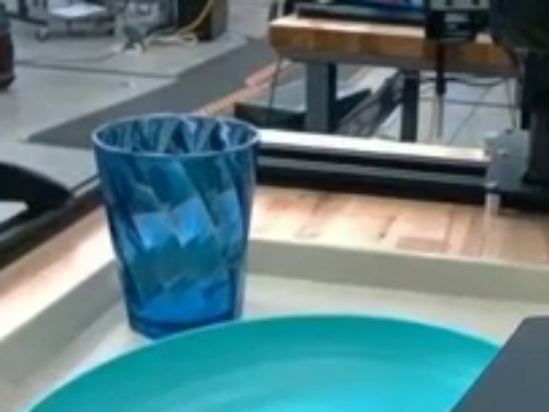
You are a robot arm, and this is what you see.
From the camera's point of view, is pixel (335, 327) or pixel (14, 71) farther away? Pixel (14, 71)
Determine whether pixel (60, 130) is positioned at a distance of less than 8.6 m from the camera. Yes
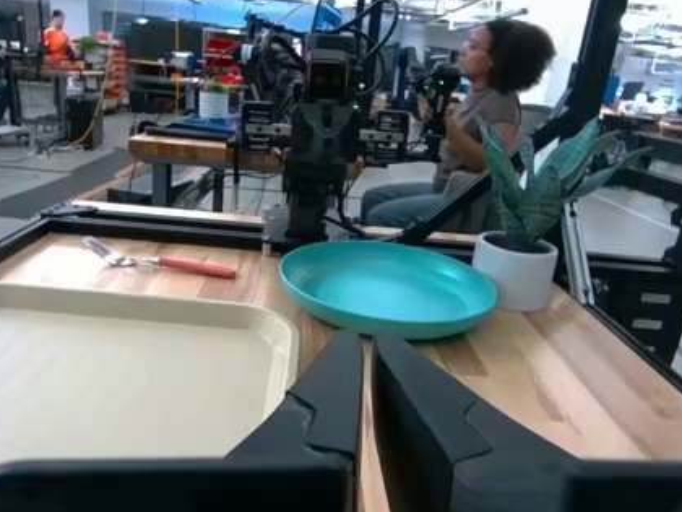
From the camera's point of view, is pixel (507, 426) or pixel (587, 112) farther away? Pixel (587, 112)
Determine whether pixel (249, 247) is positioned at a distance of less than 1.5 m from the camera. Yes
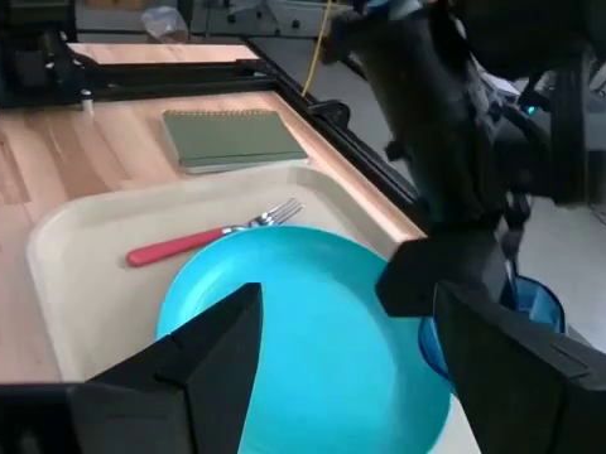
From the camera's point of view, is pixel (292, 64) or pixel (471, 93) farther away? Pixel (292, 64)
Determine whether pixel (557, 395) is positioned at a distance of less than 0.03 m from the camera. No
